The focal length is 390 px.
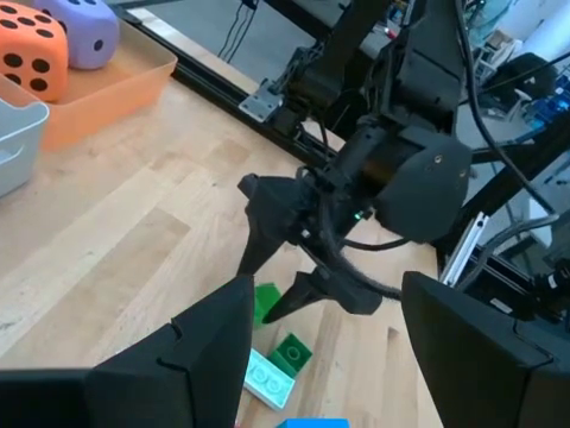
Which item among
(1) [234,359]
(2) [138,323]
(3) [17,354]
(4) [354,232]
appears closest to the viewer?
(1) [234,359]

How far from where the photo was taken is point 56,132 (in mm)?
408

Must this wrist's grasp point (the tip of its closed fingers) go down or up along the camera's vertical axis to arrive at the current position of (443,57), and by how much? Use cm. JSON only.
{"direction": "up", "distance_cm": 14.9}

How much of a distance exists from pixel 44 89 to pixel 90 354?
324mm

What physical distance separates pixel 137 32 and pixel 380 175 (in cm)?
49.2

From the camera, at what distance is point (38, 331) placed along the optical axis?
0.987ft

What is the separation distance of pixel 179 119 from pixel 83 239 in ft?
0.910

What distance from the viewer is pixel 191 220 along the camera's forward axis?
46.1cm

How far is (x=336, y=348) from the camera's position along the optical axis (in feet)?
1.419

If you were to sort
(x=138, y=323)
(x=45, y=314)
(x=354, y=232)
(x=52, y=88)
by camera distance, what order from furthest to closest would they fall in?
(x=354, y=232) → (x=52, y=88) → (x=138, y=323) → (x=45, y=314)

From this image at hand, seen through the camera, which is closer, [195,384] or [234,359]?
[195,384]

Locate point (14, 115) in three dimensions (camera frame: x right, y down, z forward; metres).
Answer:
(-0.259, -0.094, 0.369)

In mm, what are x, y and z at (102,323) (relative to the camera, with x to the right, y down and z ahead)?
(-156, 94, 328)

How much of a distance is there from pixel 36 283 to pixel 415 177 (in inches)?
12.46

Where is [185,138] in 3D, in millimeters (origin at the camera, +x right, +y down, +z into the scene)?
(-145, -110, 567)

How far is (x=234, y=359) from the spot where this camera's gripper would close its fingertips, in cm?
3.6

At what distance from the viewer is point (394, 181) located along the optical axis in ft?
0.835

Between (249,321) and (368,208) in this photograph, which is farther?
(368,208)

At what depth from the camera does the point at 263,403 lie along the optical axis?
346mm

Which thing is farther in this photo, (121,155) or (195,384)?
(121,155)

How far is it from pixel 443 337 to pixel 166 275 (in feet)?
1.147

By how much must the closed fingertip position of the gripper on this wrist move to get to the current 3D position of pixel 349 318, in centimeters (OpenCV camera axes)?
(6.9, 10.9, 36.6)

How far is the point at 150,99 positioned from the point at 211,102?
4.98 inches

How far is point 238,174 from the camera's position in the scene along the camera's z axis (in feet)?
1.865

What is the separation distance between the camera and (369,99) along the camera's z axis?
1.051ft

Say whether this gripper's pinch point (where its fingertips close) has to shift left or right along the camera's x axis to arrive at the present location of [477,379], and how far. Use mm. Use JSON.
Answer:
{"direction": "right", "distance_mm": 24}

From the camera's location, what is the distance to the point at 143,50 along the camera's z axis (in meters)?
0.598
